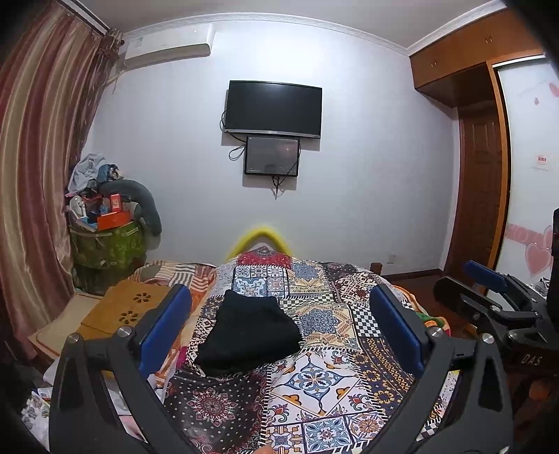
> Estimate how far from the lens the bed near <325, 381> is. Answer in inches. Number only.
12.7
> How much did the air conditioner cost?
Can't tell from the photo
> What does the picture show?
A bedroom with a colorful patterned bedspread, a dark cloth lying on it, two screens on a white wall, and black and blue gripper jaws in the foreground.
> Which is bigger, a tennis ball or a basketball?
A basketball
> i need the depth for the spot near <250, 337>
Answer in inches. Number only.
18.2
> which is nearer, the spot at <179, 129> or the spot at <363, 307>
spot at <363, 307>
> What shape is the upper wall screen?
Rectangular
> How much extra depth does the spot at <197, 258> have over the spot at <210, 379>? Answer in inches. Number only.
49.2
